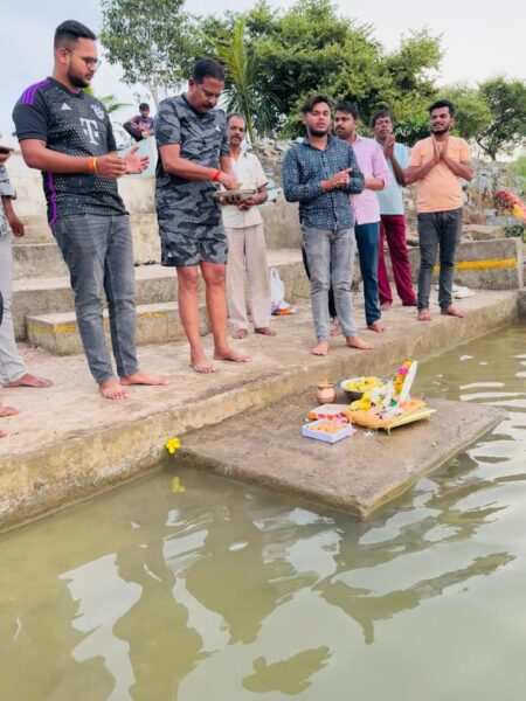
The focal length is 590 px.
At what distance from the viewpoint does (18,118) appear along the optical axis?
2.83 meters

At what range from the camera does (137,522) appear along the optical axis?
2.38 meters

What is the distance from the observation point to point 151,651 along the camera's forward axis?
1633 millimetres

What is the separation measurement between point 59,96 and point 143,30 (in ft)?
87.6

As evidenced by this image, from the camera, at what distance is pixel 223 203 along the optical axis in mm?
4402

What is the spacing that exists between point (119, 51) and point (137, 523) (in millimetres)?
28221

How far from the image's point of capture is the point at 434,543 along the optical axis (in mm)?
2059

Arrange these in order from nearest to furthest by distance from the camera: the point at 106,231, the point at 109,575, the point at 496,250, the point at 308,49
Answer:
1. the point at 109,575
2. the point at 106,231
3. the point at 496,250
4. the point at 308,49

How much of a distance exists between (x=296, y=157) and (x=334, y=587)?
315 centimetres

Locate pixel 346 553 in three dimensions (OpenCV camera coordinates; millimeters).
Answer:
(290, 704, 2041)

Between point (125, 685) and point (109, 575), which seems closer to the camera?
point (125, 685)

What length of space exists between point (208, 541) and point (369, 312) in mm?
3064

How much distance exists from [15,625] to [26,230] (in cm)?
580

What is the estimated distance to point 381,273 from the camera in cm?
586

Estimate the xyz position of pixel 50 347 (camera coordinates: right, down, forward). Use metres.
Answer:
(-1.57, -0.02, 4.34)

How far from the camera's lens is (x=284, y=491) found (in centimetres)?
250

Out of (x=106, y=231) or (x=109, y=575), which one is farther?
(x=106, y=231)

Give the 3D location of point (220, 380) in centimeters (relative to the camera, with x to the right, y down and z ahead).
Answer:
(-25, 18, 351)

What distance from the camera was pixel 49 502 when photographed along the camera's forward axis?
2.50 meters

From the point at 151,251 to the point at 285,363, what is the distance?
375cm

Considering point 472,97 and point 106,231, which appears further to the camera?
point 472,97

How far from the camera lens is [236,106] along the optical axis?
18500 mm

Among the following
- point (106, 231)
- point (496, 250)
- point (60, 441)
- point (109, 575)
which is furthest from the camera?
point (496, 250)
